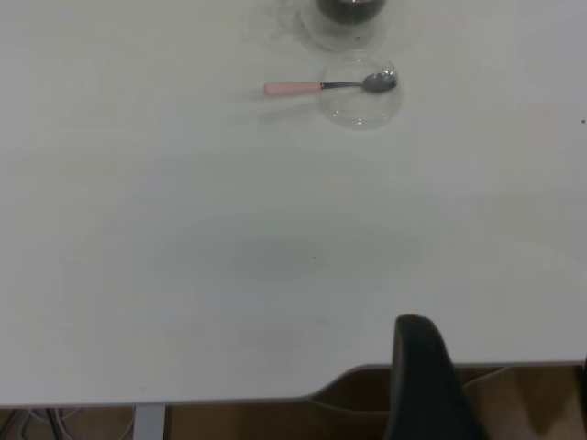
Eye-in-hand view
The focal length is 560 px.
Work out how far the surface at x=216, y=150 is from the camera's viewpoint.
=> 54.4 centimetres
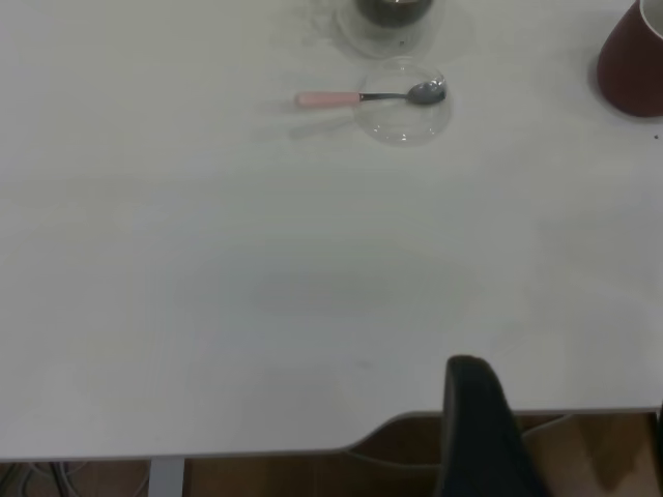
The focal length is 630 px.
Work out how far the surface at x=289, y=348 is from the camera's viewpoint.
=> 48.1 centimetres
